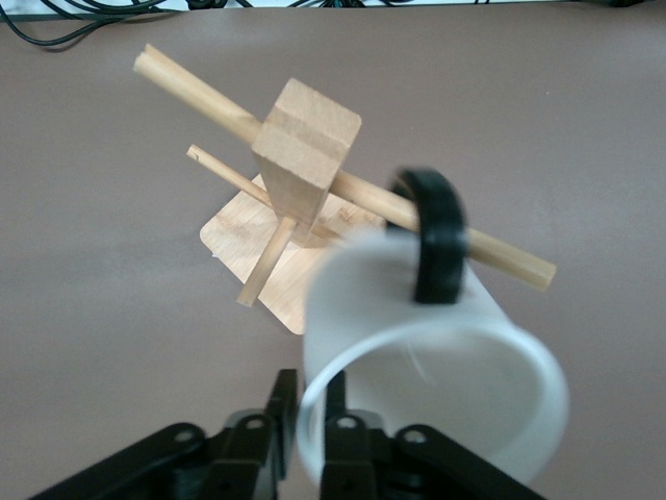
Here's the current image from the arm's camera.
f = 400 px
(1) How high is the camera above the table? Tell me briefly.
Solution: It's 456 mm up.
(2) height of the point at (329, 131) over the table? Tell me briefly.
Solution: Its height is 339 mm.
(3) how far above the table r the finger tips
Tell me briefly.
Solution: The drop is 288 mm.
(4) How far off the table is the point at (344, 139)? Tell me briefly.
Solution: It's 339 mm up.
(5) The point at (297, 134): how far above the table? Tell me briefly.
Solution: Its height is 340 mm.
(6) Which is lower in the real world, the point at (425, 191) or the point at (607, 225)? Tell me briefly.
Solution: The point at (607, 225) is lower.
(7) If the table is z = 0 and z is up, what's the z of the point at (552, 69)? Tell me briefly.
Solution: Its height is 0 mm.
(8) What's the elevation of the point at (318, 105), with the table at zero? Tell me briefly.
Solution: It's 340 mm up.
